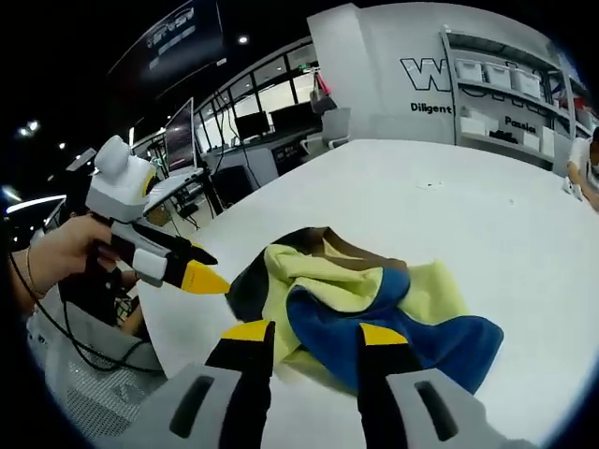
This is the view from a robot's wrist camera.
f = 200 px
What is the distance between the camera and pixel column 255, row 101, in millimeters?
3549 millimeters.
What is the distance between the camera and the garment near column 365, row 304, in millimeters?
166 millimeters.
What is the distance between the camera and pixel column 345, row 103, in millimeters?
2124 millimeters.
